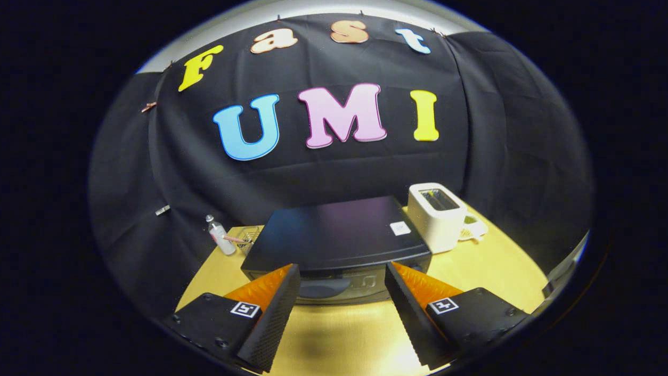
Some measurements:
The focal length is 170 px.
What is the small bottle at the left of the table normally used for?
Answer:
Holding liquid
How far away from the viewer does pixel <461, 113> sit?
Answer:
around 71.2 centimetres
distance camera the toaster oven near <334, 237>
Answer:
around 29.5 centimetres
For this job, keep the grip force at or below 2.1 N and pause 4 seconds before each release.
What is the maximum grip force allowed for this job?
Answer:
2.1 N
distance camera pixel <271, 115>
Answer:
around 64.8 centimetres
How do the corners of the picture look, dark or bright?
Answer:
Dark, almost black
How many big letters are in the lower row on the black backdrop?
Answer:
Three
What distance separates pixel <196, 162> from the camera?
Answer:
around 63.0 centimetres
